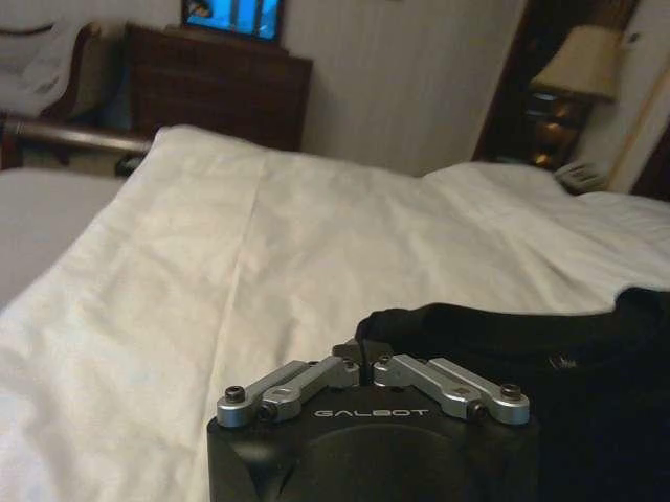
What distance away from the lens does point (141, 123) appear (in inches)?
106.41

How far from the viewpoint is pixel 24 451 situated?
0.386m

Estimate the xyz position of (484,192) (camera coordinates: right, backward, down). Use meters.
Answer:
(0.503, -1.396, -0.217)

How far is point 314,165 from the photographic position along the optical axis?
141.4 centimetres

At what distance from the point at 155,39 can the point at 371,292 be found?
8.222 ft

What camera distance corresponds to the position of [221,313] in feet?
2.005

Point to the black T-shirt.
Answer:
(523,346)

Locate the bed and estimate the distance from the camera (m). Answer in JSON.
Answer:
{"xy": [210, 263], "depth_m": 0.736}

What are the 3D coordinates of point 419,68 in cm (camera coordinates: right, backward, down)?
(65.4, -322.2, -147.9)

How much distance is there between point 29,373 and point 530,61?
3.451 metres

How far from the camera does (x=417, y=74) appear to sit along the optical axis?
3241mm

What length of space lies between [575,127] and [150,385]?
2.668 meters

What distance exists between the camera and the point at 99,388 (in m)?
0.465

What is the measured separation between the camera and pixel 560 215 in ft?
3.997

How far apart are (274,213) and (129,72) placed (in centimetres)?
220.2

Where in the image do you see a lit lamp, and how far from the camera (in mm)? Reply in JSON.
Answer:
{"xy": [581, 63], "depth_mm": 2038}

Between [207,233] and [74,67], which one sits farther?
[74,67]

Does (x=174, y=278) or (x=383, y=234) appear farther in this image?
(x=383, y=234)

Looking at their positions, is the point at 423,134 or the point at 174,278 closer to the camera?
the point at 174,278

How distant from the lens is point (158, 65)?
8.389 feet

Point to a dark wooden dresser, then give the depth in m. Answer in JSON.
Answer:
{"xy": [221, 88], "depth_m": 2.666}
